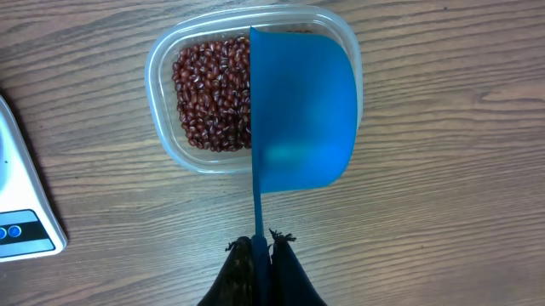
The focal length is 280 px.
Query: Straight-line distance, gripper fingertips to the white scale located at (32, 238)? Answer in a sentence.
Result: The distance from the fingertips to the white scale located at (32, 238) is 31.5cm.
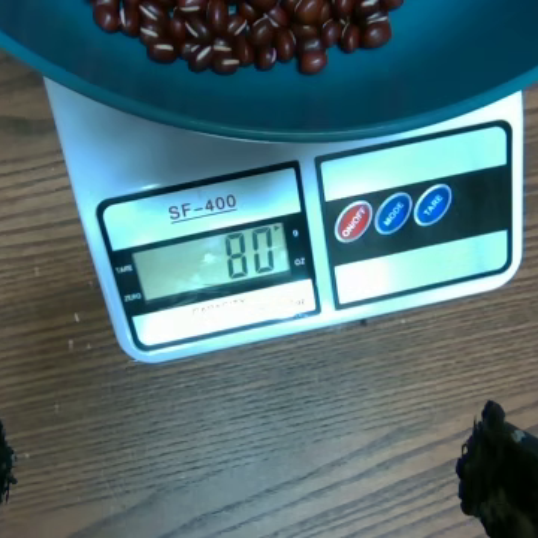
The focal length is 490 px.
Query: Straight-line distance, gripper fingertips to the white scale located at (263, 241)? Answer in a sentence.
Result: The distance from the fingertips to the white scale located at (263, 241) is 8.7cm.
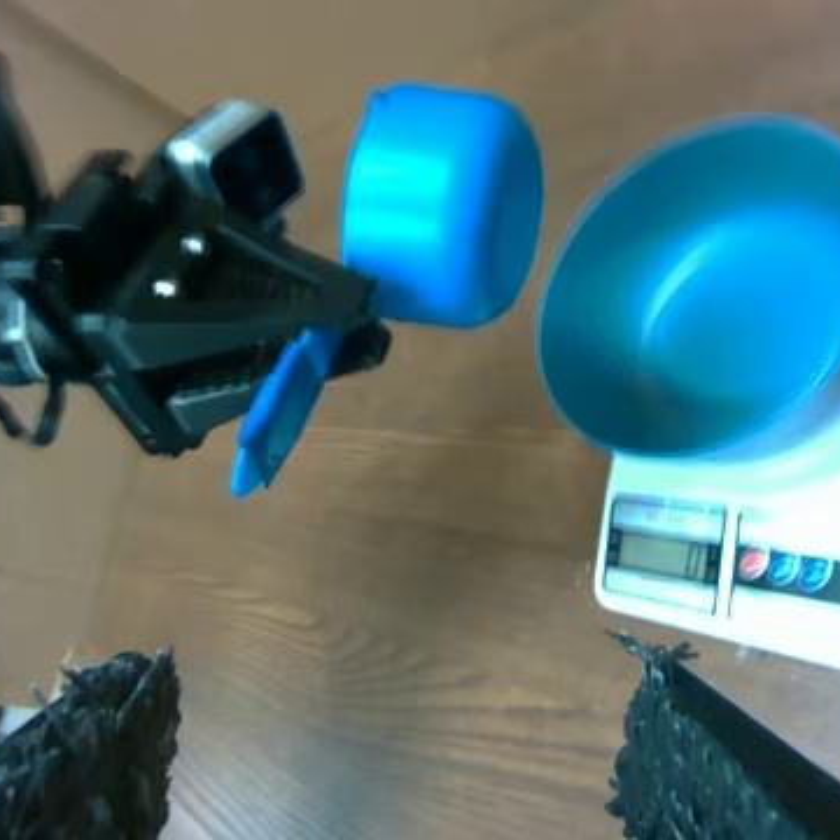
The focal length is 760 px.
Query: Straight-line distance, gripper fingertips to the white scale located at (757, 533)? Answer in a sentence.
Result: The distance from the fingertips to the white scale located at (757, 533) is 32.3cm.
